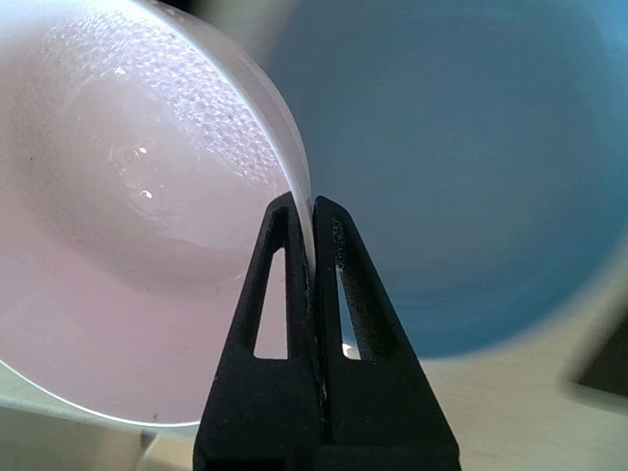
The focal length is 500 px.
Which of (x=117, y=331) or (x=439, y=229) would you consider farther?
(x=439, y=229)

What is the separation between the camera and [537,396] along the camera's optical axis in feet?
1.09

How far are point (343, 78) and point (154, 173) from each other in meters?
0.10

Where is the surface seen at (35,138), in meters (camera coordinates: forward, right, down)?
(0.163, -0.098, -0.034)

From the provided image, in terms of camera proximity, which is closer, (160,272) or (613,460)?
(160,272)

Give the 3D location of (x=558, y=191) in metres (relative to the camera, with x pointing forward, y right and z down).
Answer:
(0.264, 0.121, -0.022)

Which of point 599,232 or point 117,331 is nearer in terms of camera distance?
point 117,331

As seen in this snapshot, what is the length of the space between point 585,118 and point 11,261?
0.867 ft

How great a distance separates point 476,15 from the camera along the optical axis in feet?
0.76

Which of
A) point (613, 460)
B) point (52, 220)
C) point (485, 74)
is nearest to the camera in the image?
point (52, 220)

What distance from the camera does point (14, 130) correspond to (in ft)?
0.52

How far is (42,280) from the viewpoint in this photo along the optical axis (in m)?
0.18

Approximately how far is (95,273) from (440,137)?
17.0 centimetres

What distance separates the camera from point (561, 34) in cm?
24.3

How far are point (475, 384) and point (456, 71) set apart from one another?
188 mm

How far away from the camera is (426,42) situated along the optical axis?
0.23 metres

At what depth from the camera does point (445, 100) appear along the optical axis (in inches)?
9.53

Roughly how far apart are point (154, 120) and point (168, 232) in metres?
0.04

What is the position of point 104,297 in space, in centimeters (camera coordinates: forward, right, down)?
(18.7, -8.3, 2.5)

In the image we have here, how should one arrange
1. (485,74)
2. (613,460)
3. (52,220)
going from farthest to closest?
(613,460) > (485,74) > (52,220)

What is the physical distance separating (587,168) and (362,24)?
5.32 inches

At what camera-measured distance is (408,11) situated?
0.22m

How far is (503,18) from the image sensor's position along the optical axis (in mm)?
235
